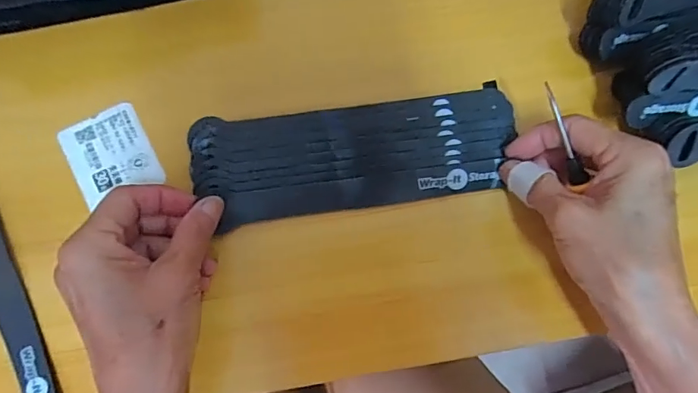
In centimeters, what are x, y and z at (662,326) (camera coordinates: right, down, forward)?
(14.3, 5.9, 20.9)

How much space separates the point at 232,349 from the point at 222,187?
0.325 ft

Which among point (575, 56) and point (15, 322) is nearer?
point (15, 322)

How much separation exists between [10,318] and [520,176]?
307mm

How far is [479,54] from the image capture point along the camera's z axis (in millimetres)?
304

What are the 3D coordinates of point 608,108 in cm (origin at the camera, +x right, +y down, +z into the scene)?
(16.7, -5.7, 29.6)

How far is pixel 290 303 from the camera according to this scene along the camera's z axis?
0.294 metres

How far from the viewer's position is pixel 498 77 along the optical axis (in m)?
0.300

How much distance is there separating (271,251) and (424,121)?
127 millimetres

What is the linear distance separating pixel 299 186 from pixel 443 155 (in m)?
0.092

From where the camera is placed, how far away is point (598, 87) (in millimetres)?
298

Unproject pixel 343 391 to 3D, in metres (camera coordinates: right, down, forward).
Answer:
(-0.005, 0.176, 0.415)

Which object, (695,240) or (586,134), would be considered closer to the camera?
(586,134)

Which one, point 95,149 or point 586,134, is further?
point 95,149

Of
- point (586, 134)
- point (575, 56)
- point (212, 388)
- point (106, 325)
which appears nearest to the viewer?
point (106, 325)

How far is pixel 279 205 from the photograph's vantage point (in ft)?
0.941

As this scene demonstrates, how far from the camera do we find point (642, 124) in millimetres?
267

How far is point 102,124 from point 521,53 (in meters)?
0.275

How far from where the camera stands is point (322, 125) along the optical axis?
292 mm

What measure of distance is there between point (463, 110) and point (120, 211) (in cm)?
20.7

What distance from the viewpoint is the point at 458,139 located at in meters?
0.287

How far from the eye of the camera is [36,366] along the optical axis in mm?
261

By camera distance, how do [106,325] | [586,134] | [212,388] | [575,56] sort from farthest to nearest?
1. [575,56]
2. [212,388]
3. [586,134]
4. [106,325]
